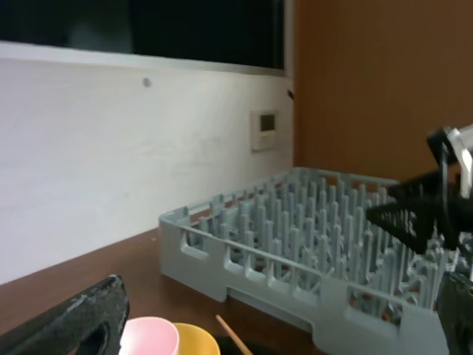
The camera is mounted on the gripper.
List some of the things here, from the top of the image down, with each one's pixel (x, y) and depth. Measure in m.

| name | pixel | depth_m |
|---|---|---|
| white thermostat | [263, 123] | 1.057 |
| gray dish rack | [299, 247] | 0.615 |

